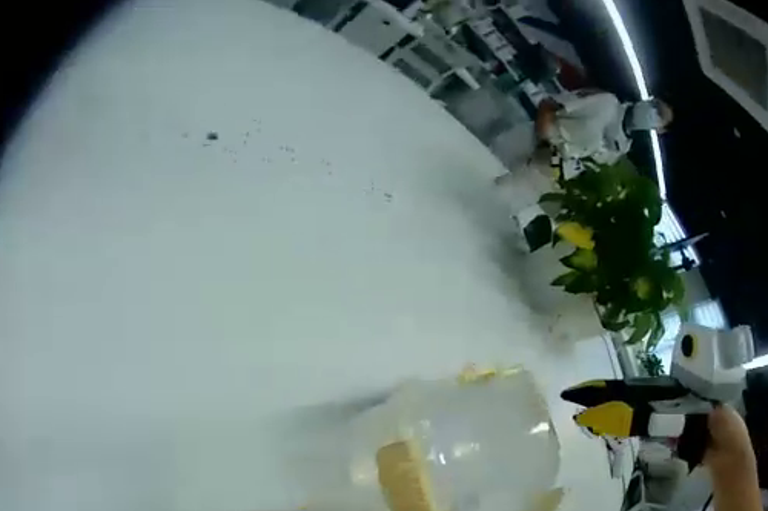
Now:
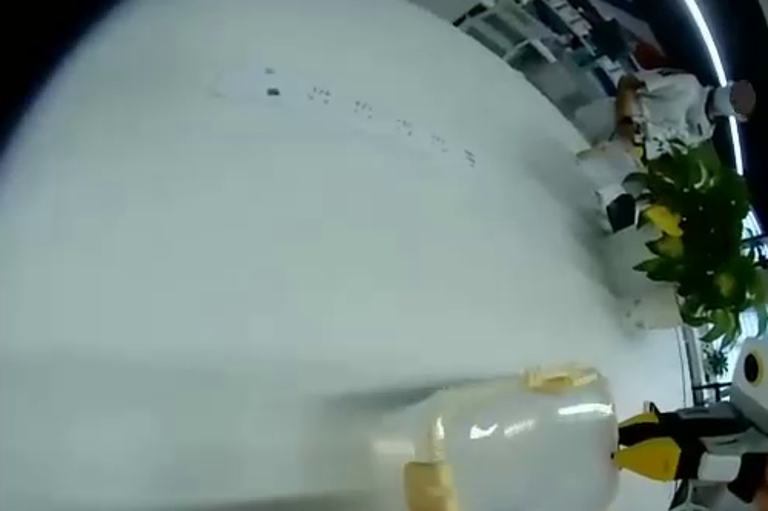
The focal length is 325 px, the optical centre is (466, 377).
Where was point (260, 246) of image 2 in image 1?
[212, 282]
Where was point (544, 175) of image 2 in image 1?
[463, 203]
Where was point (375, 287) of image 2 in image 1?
[314, 318]
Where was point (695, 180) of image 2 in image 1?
[607, 194]
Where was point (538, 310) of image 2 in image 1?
[463, 331]
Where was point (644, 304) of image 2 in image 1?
[565, 318]
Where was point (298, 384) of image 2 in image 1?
[254, 409]
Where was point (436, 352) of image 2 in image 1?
[373, 374]
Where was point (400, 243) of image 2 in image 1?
[334, 276]
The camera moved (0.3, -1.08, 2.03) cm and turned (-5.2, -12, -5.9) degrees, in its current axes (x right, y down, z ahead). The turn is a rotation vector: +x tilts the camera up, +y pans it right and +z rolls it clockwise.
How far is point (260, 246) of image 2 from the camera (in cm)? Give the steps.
Match in image 1: (212, 282)
Lens distortion: too large to triangulate
Depth ≈ 13.7 cm
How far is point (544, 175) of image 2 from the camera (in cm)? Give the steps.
Match in image 1: (463, 203)
Lens distortion: too large to triangulate
Depth ≈ 41.7 cm
